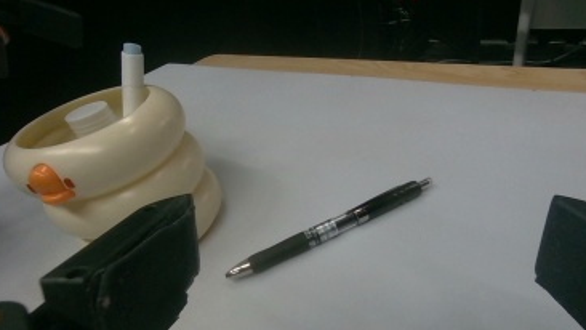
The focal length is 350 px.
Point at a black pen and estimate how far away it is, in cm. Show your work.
Position in the image: (333, 226)
Opposite edges: (226, 278), (432, 180)
Size in pixels = sqrt((432 - 226)**2 + (278 - 180)**2) = 228 px
Actual size ~ 15.1 cm
Depth = focal length * actual size / size in pixels = 350 * 15.1 / 228 = 23.2 cm
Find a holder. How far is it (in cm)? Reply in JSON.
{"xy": [112, 157], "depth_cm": 18.6}
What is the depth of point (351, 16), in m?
1.473
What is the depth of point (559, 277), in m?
0.083
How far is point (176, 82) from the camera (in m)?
0.542
